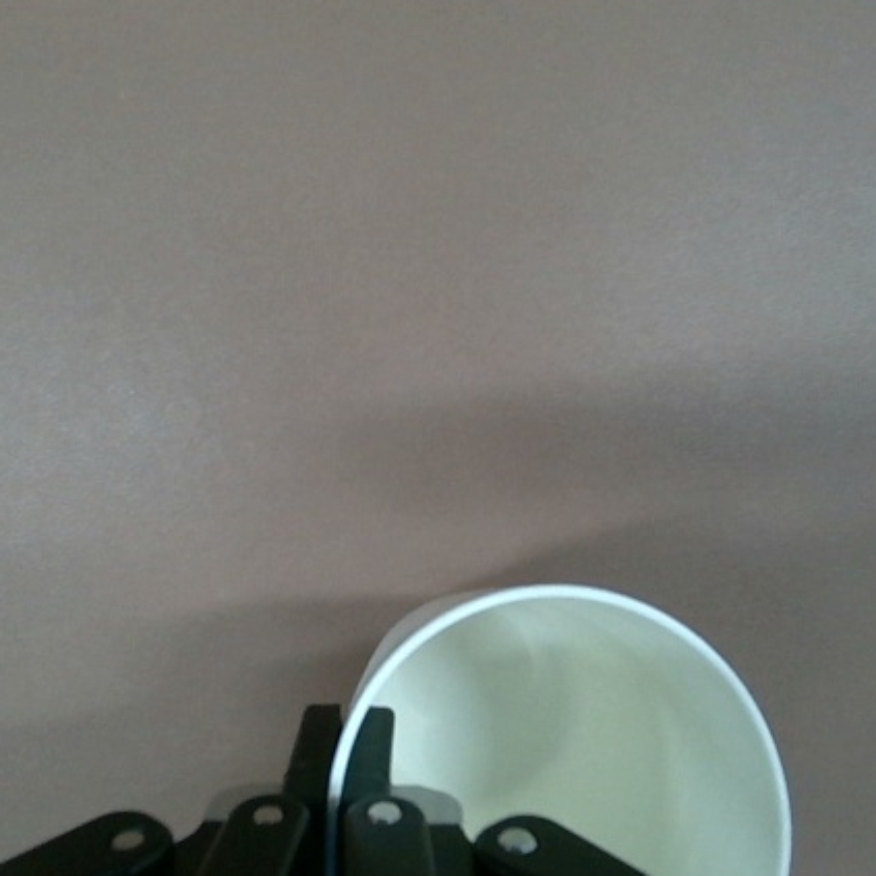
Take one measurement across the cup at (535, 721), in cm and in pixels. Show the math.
Physical span ≈ 7.2 cm
Edges: (366, 671), (787, 796)
Span in the image = √((787 − 366)² + (796 − 671)²) = 439 px
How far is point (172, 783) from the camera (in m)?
0.229
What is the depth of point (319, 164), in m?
0.222
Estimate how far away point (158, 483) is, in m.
0.224
